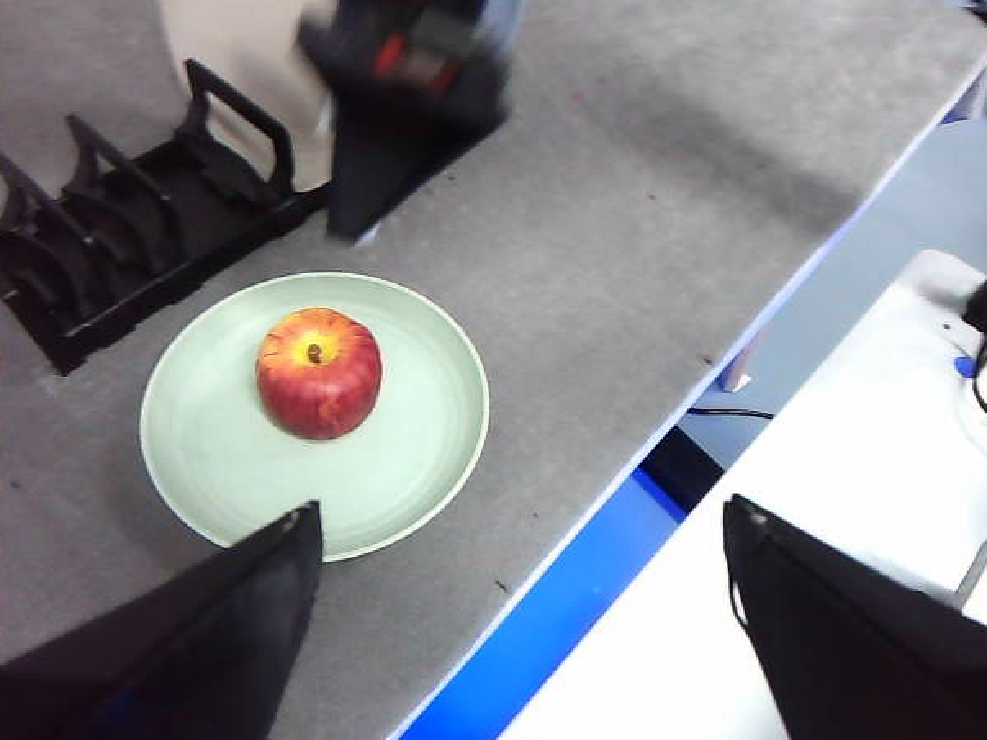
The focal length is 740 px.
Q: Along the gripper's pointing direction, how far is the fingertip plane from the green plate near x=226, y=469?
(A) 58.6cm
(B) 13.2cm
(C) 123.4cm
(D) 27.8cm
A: D
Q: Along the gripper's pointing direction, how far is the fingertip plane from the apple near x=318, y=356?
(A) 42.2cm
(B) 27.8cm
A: B
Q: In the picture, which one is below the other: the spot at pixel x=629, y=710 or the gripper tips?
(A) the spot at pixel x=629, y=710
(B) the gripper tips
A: A
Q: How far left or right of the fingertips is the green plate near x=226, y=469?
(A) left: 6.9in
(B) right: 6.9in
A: A
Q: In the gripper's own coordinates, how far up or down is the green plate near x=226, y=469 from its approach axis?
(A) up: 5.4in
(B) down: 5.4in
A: B
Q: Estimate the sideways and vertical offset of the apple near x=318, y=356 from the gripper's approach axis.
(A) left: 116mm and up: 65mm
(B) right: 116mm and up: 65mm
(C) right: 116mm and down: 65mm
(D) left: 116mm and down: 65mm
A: D
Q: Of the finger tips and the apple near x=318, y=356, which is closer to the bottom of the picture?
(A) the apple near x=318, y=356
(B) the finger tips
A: B
